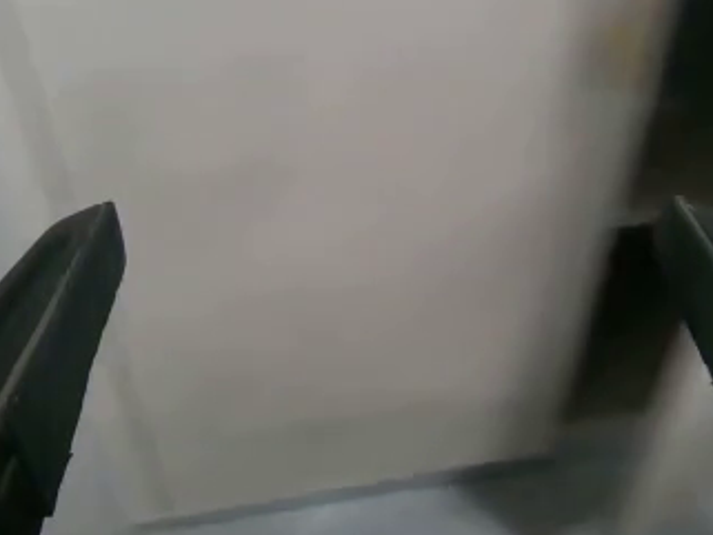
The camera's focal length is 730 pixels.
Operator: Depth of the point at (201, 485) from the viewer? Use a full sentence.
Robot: The range from the camera to the point at (201, 485) is 727 mm.
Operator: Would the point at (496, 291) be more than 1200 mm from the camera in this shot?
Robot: No.
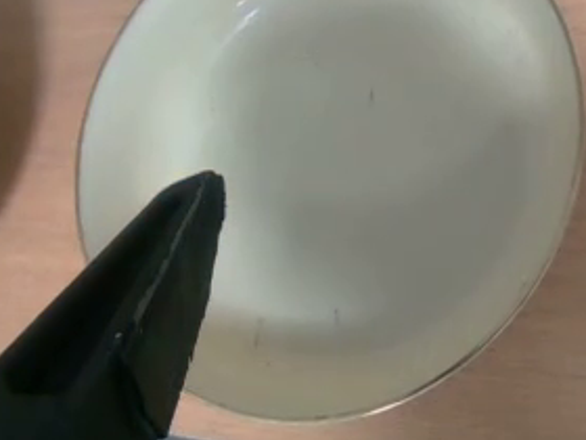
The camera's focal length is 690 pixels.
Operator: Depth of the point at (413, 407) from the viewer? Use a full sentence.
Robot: The range from the camera to the point at (413, 407) is 195 mm.
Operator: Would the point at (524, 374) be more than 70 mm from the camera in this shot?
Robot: Yes.
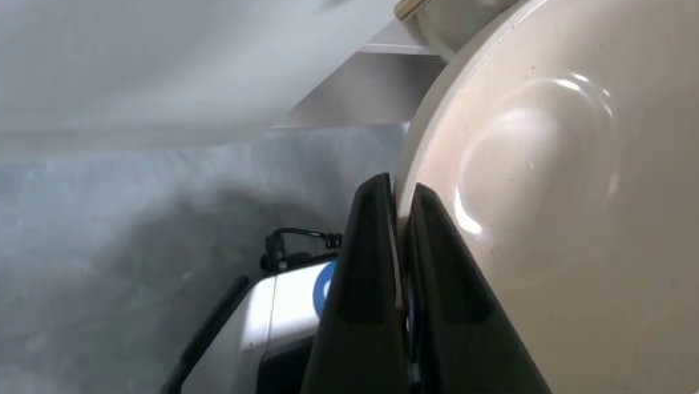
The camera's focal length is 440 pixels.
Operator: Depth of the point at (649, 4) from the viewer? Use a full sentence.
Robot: The range from the camera to the point at (649, 4) is 142 mm.
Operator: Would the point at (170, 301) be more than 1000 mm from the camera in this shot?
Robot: No.
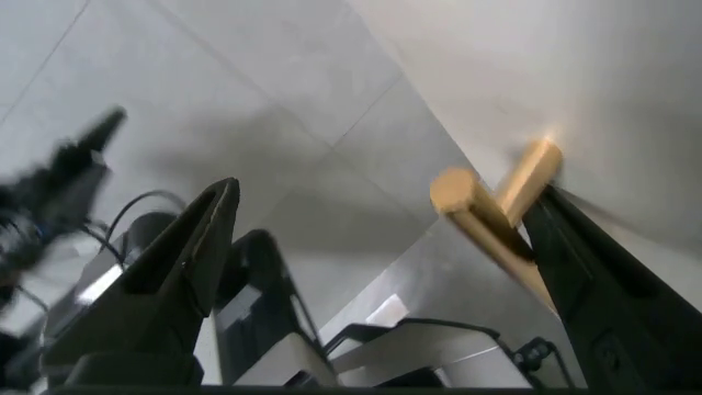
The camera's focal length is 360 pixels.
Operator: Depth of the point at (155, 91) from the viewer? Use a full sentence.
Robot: The range from the camera to the point at (155, 91) is 511 mm.
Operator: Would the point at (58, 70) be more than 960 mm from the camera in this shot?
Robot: No.
